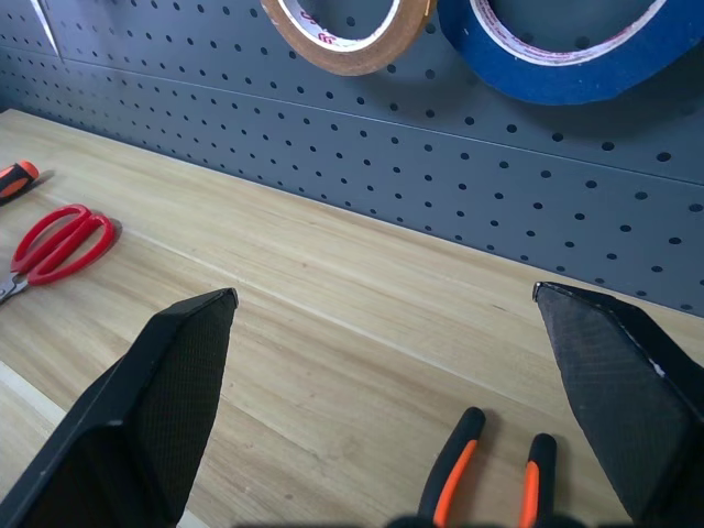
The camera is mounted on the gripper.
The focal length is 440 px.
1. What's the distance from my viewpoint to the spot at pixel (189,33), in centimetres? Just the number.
31.3
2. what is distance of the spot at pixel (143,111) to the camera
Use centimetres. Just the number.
42.3
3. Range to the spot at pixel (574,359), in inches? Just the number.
3.5
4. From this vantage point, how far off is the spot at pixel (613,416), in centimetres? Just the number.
7.4
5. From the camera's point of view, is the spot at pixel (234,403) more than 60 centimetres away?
no
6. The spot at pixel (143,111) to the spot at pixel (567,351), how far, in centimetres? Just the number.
44.8
